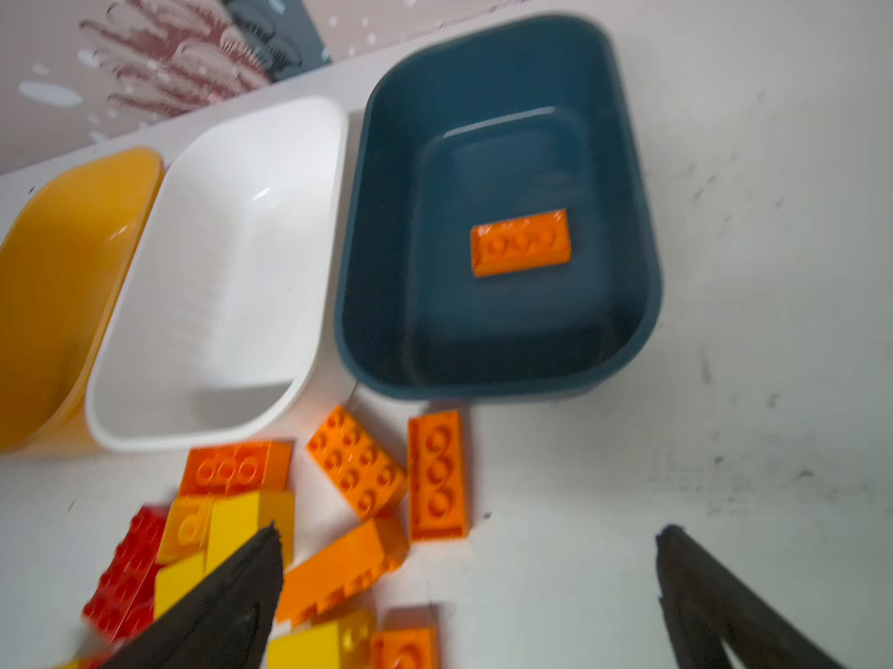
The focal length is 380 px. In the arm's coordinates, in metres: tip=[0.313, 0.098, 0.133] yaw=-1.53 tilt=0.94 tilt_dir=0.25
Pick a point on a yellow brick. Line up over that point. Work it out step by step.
Yellow brick: at (331, 646)
Going straight down, the gripper lands at: (534, 537)
Gap right in the image ≈ -0.094 m
Gap up in the image ≈ -0.044 m
Image right, in the arm's axes = (cos(yaw), sin(yaw)) = (cos(-1.53), sin(-1.53)) = (0.041, -0.999)
Image up, in the arm's axes = (-sin(yaw), cos(yaw)) = (0.999, 0.041)
Move = gap right × image right + gap up × image up = -0.094 × (0.041, -0.999) + (-0.044) × (0.999, 0.041) = (-0.048, 0.092) m
New position = tip + move = (0.313, 0.098) + (-0.048, 0.092) = (0.265, 0.190) m
Length of the move = √((-0.048)² + 0.092²) = 0.104 m
Already lined up (within 0.02 m)? 0.104 ≥ 0.02, so no
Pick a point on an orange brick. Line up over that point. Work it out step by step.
Orange brick: at (368, 479)
Going straight down, the gripper lands at: (534, 537)
Gap right in the image ≈ -0.090 m
Gap up in the image ≈ 0.028 m
Image right, in the arm's axes = (cos(yaw), sin(yaw)) = (cos(-1.53), sin(-1.53)) = (0.041, -0.999)
Image up, in the arm's axes = (-sin(yaw), cos(yaw)) = (0.999, 0.041)
Move = gap right × image right + gap up × image up = -0.090 × (0.041, -0.999) + 0.028 × (0.999, 0.041) = (0.024, 0.091) m
New position = tip + move = (0.313, 0.098) + (0.024, 0.091) = (0.337, 0.189) m
Length of the move = √(0.024² + 0.091²) = 0.094 m
Already lined up (within 0.02 m)? 0.094 ≥ 0.02, so no
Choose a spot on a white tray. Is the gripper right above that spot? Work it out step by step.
White tray: at (219, 362)
Going straight down, the gripper lands at: (534, 537)
Gap right in the image ≈ -0.237 m
Gap up in the image ≈ 0.112 m
Image right, in the arm's axes = (cos(yaw), sin(yaw)) = (cos(-1.53), sin(-1.53)) = (0.041, -0.999)
Image up, in the arm's axes = (-sin(yaw), cos(yaw)) = (0.999, 0.041)
Move = gap right × image right + gap up × image up = -0.237 × (0.041, -0.999) + 0.112 × (0.999, 0.041) = (0.102, 0.241) m
New position = tip + move = (0.313, 0.098) + (0.102, 0.241) = (0.415, 0.339) m
Length of the move = √(0.102² + 0.241²) = 0.262 m
Lined up (within 0.02 m)? 0.262 ≥ 0.02, so no
